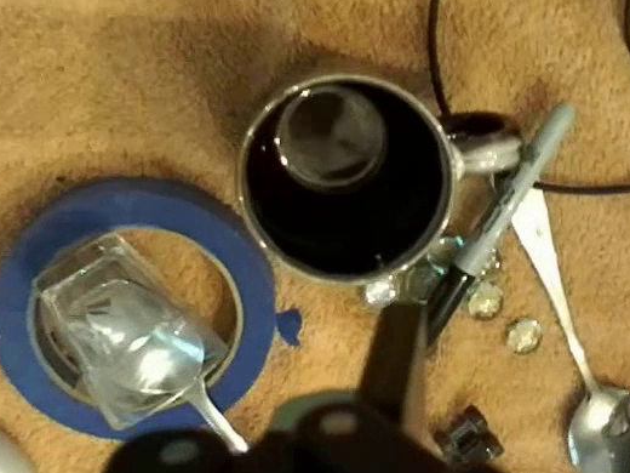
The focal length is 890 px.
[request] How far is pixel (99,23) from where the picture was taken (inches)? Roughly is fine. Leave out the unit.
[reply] 15
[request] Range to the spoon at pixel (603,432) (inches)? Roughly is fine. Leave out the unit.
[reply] 17
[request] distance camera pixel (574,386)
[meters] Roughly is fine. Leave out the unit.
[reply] 0.42
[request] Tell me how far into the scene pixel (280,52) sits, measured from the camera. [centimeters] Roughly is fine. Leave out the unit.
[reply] 37
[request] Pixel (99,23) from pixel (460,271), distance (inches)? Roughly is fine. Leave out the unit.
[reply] 7
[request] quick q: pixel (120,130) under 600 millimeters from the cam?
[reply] yes
